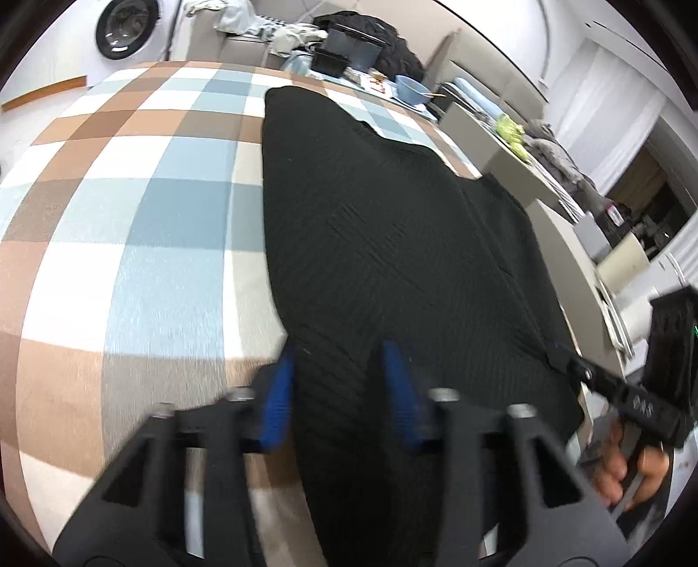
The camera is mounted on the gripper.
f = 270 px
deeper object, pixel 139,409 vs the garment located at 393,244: The garment located at 393,244.
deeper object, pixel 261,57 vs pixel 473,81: Pixel 473,81.
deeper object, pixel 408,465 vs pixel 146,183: Pixel 146,183.
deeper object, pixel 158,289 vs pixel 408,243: Pixel 408,243.
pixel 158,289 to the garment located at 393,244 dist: 5.7 inches.
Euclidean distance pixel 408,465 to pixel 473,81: 123.7 inches.
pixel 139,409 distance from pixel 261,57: 61.1 inches.
